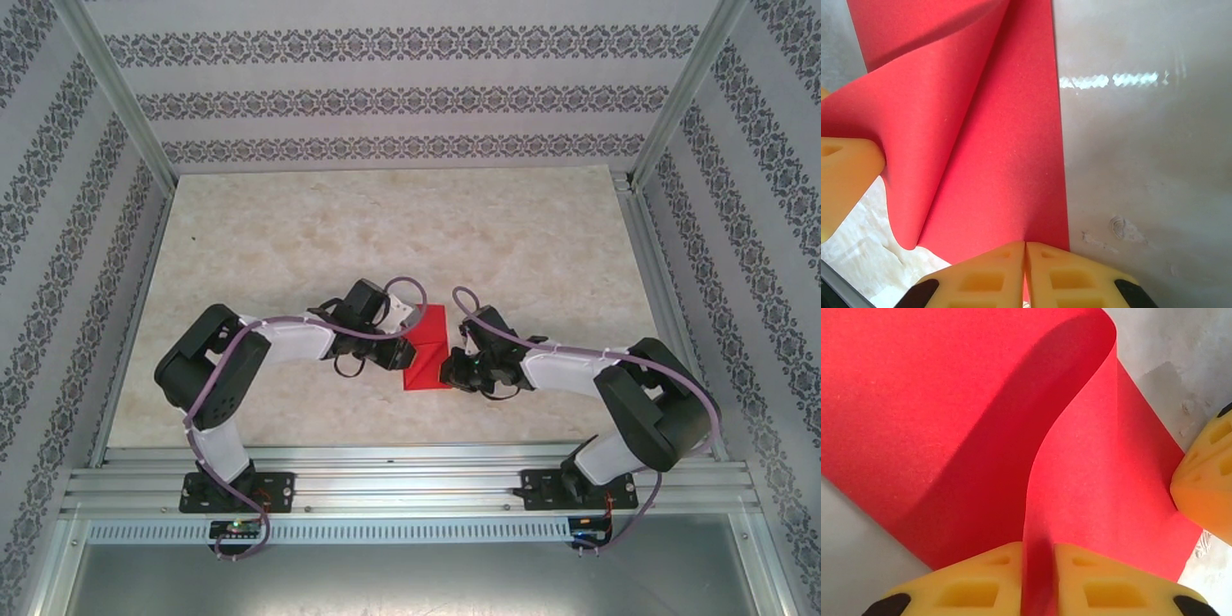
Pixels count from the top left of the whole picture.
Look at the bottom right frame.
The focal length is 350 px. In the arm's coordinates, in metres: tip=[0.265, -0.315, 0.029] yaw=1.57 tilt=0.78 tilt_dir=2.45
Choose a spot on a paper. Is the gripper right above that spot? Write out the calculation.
Paper: pixel (895, 349)
Going straight down, the gripper lands at: (1041, 558)
Gap right in the image ≈ -0.038 m
Gap up in the image ≈ 0.055 m
Image right, in the arm's axes = (cos(yaw), sin(yaw)) = (cos(1.57), sin(1.57)) = (0.001, 1.000)
Image up, in the arm's axes = (-sin(yaw), cos(yaw)) = (-1.000, 0.001)
Move = gap right × image right + gap up × image up = -0.038 × (0.001, 1.000) + 0.055 × (-1.000, 0.001) = (-0.055, -0.038) m
Goal = tip + move = (0.265, -0.315) + (-0.055, -0.038) = (0.210, -0.353) m
Distance to move = √((-0.055)² + (-0.038)²) = 0.067 m
Lined up (within 0.02 m)? 0.067 ≥ 0.02, so no
